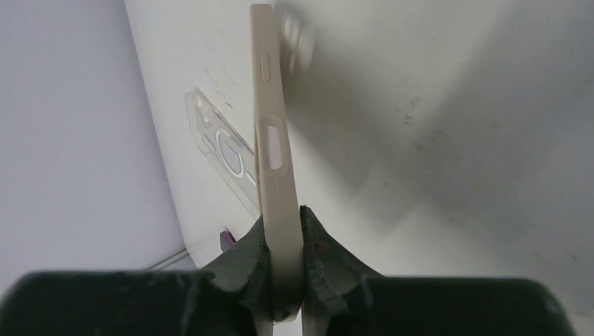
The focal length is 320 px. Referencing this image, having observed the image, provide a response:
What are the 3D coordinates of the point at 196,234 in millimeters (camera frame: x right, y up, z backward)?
(-232, -154, -739)

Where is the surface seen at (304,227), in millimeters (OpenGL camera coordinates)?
(3, -21, -113)

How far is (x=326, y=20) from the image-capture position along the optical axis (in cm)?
15.8

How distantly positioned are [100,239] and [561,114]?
2.943 feet

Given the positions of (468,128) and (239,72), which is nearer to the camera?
(468,128)

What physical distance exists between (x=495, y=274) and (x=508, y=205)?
0.115 feet

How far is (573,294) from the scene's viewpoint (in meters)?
0.113

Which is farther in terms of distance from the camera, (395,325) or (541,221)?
(541,221)

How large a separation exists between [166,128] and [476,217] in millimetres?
509

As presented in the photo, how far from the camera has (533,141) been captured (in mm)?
105

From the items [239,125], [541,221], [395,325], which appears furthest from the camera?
[239,125]

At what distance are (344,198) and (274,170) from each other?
0.104 m

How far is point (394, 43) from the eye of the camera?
0.132 metres

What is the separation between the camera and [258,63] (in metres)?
0.136

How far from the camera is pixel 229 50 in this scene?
251 mm

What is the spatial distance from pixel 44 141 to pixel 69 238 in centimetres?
28.4

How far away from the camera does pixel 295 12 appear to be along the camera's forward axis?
173mm

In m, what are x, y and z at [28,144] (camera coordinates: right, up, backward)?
(-0.435, 0.039, -0.512)

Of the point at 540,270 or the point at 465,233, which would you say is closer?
the point at 540,270

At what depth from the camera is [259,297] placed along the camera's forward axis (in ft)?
0.214

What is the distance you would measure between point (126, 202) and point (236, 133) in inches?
22.34

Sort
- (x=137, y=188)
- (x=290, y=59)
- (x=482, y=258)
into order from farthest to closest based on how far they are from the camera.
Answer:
(x=137, y=188)
(x=290, y=59)
(x=482, y=258)

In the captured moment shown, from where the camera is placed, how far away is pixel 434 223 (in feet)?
0.501
